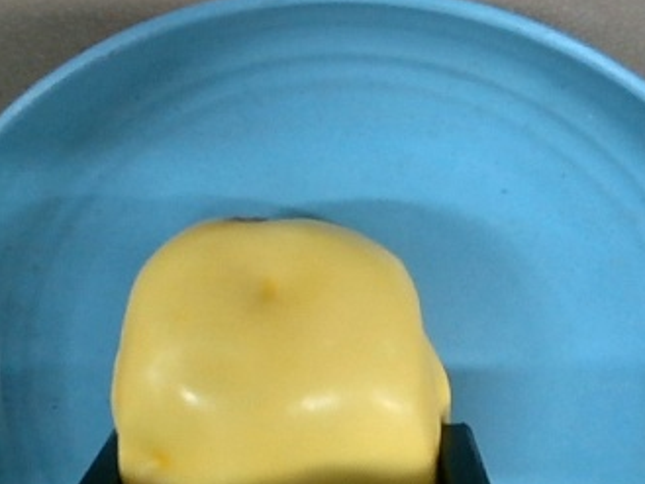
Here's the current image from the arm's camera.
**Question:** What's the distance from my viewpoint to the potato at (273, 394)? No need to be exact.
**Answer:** approximately 0.12 meters

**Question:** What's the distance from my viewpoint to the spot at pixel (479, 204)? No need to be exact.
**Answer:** approximately 0.16 meters

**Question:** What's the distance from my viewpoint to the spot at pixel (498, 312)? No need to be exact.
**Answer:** approximately 0.16 meters

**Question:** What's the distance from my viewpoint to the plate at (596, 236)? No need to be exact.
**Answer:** approximately 0.15 meters

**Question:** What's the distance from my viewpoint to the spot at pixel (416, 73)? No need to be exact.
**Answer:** approximately 0.14 meters

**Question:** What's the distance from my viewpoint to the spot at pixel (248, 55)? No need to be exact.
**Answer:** approximately 0.15 meters

